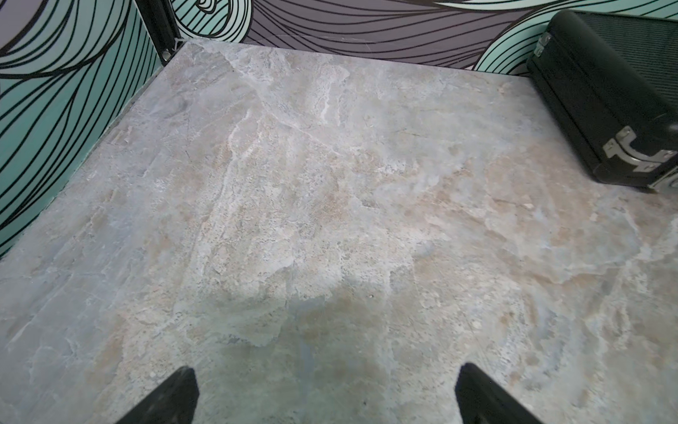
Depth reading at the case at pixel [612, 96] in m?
0.250 m
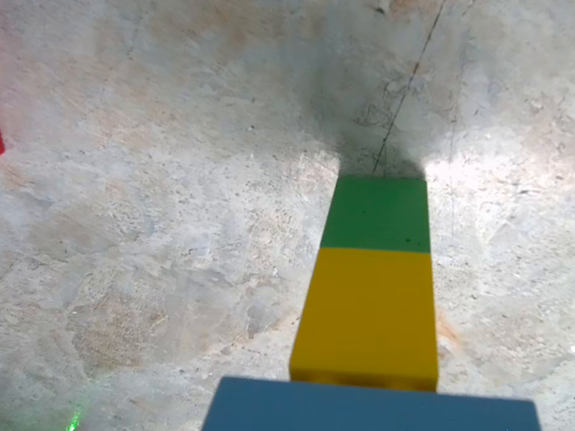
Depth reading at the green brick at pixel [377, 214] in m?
0.129 m
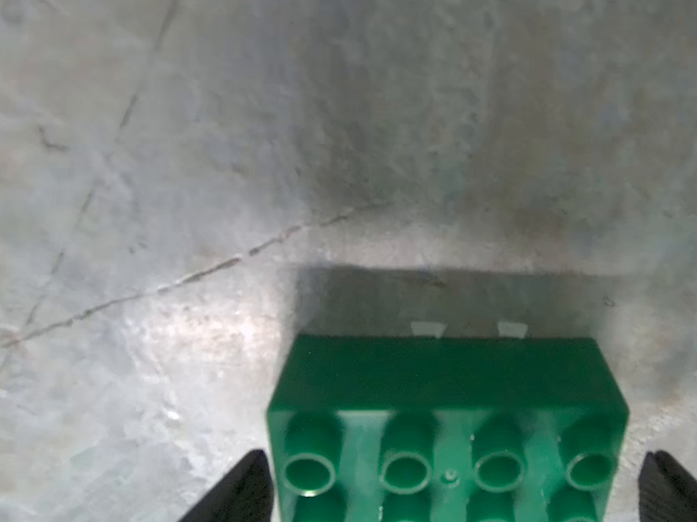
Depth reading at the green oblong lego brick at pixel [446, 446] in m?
0.083 m
